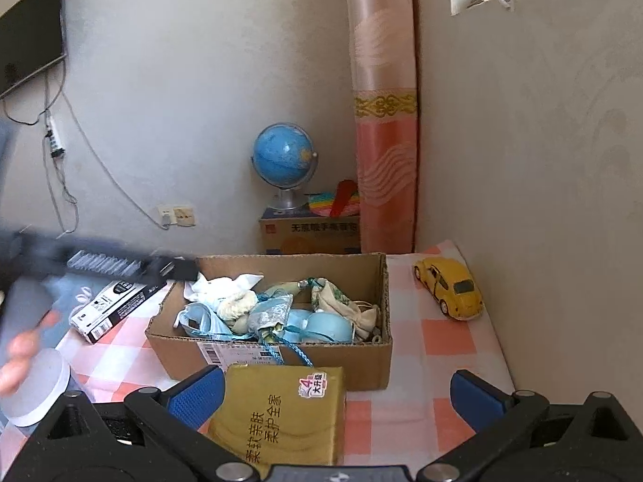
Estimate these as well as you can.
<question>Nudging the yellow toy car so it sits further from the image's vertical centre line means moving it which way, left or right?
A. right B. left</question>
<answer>A.</answer>
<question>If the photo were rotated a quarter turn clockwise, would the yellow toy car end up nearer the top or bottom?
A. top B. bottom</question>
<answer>B.</answer>
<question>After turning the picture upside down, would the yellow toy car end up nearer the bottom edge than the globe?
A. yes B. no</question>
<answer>B.</answer>
